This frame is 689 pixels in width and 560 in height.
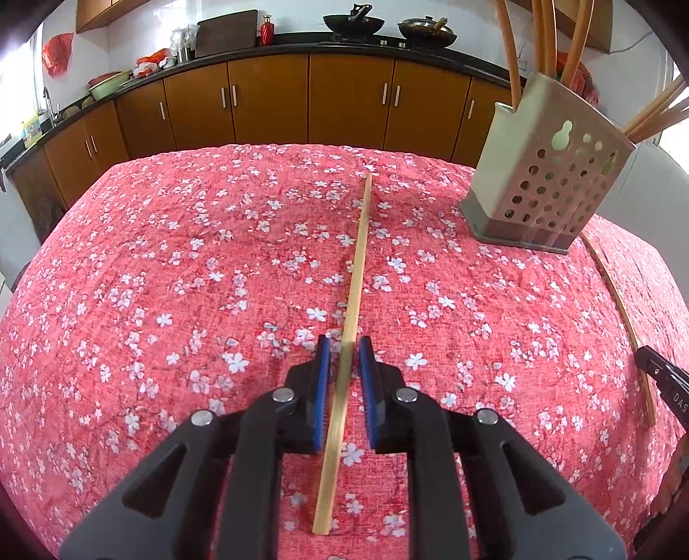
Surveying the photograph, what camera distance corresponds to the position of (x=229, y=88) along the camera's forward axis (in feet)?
2.886

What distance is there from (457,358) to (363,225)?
107mm

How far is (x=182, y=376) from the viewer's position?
0.108m

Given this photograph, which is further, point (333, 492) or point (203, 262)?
point (203, 262)

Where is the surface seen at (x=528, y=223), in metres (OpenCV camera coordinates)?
(0.150, -0.047, 0.172)

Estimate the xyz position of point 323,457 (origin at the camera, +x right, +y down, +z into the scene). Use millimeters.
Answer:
(-9, 73, 93)

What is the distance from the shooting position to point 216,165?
0.780 ft

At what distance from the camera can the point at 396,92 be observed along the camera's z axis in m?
0.941

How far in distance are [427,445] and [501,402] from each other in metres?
0.084

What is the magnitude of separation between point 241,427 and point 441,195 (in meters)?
0.235

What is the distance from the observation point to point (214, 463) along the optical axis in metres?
0.052

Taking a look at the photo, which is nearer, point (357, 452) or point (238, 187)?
point (357, 452)

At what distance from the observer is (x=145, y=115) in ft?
2.911

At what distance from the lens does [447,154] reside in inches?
46.54

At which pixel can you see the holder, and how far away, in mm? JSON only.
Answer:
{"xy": [547, 172], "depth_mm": 133}

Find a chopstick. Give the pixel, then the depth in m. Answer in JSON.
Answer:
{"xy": [358, 267], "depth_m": 0.155}

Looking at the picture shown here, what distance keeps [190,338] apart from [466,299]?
0.526 ft

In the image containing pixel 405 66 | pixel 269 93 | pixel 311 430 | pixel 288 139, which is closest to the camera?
pixel 311 430

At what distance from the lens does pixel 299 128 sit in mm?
1086
